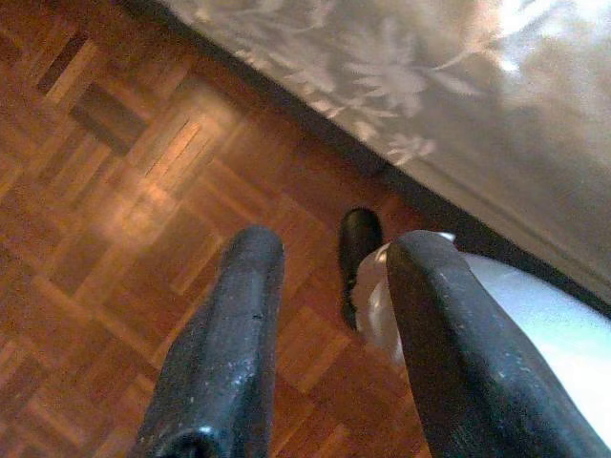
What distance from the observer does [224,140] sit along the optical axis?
0.667 metres

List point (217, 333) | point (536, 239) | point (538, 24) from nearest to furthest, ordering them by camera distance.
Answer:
point (217, 333)
point (538, 24)
point (536, 239)

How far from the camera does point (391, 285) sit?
10.6 centimetres

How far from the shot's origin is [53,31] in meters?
0.678

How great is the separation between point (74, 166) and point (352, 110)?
54.2cm

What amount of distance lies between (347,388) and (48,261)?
576 mm

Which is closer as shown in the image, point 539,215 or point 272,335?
point 272,335

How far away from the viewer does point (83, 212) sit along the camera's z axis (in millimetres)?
680

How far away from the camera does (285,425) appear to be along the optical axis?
2.241 feet

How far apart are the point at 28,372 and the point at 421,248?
83.4 cm

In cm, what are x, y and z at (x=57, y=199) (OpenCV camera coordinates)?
(-43.6, -5.2, 68.3)

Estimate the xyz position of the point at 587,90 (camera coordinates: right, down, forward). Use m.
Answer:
(0.172, -0.085, 0.232)

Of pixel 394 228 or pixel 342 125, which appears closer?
pixel 342 125

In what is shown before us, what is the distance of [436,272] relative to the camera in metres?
0.077

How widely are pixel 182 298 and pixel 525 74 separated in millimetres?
593

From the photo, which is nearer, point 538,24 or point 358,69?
point 538,24

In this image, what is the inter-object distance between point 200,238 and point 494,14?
1.779ft

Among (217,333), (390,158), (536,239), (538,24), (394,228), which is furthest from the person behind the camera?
(394,228)

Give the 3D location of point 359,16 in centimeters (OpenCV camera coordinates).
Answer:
(3.8, -14.8, 26.7)

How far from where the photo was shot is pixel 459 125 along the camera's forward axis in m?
0.292

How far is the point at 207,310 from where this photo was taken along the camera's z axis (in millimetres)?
67

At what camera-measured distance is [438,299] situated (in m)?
0.071

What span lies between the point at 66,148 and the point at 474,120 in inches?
26.73
